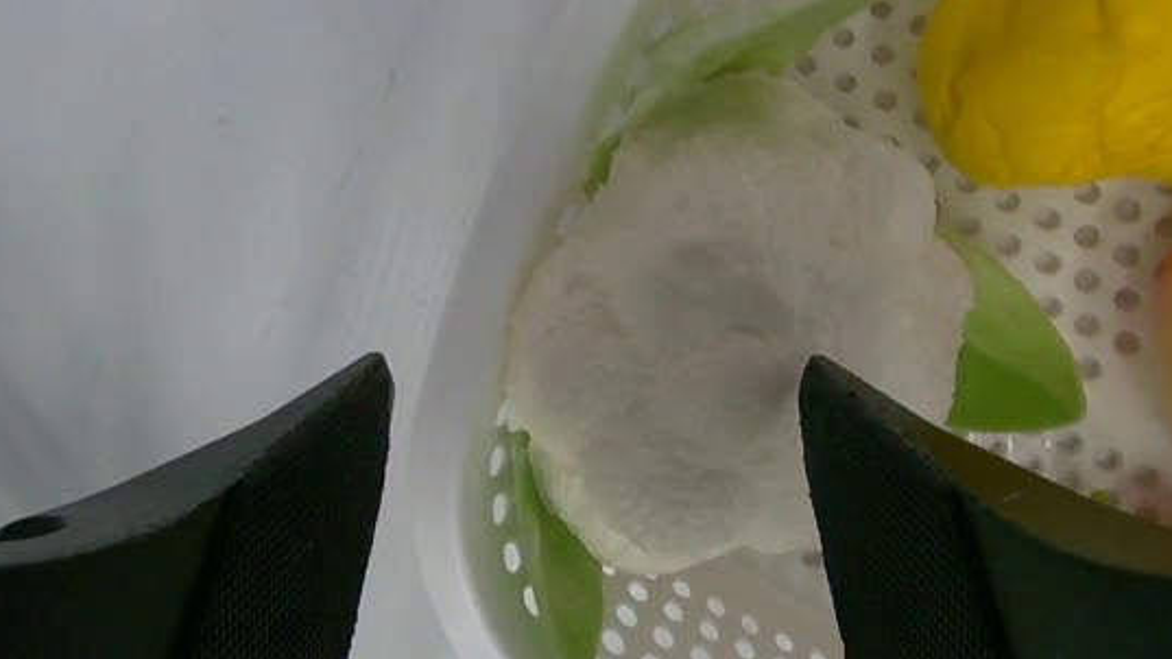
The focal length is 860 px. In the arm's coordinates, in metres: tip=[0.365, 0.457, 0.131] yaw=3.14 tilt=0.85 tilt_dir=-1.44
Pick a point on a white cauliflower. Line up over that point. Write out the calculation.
White cauliflower: pixel (727, 334)
Going straight down, the gripper lands at: (601, 400)
Gap right in the image ≈ 0.025 m
Gap up in the image ≈ 0.013 m
Image right, in the arm's axes = (cos(yaw), sin(yaw)) = (cos(3.14), sin(3.14)) = (-1.000, 0.002)
Image up, in the arm's axes = (-sin(yaw), cos(yaw)) = (-0.002, -1.000)
Move = gap right × image right + gap up × image up = 0.025 × (-1.000, 0.002) + 0.013 × (-0.002, -1.000) = (-0.025, -0.013) m
Target = tip + move = (0.365, 0.457) + (-0.025, -0.013) = (0.340, 0.444) m
Length of the move = √((-0.025)² + (-0.013)²) = 0.028 m
Lined up before the move (within 0.02 m)? 0.028 ≥ 0.02, so no
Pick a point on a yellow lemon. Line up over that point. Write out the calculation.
Yellow lemon: pixel (1087, 40)
Going straight down, the gripper lands at: (601, 400)
Gap right in the image ≈ 0.098 m
Gap up in the image ≈ 0.072 m
Image right, in the arm's axes = (cos(yaw), sin(yaw)) = (cos(3.14), sin(3.14)) = (-1.000, 0.002)
Image up, in the arm's axes = (-sin(yaw), cos(yaw)) = (-0.002, -1.000)
Move = gap right × image right + gap up × image up = 0.098 × (-1.000, 0.002) + 0.072 × (-0.002, -1.000) = (-0.098, -0.072) m
Target = tip + move = (0.365, 0.457) + (-0.098, -0.072) = (0.267, 0.385) m
Length of the move = √((-0.098)² + (-0.072)²) = 0.122 m
Lined up before the move (within 0.02 m)? 0.122 ≥ 0.02, so no
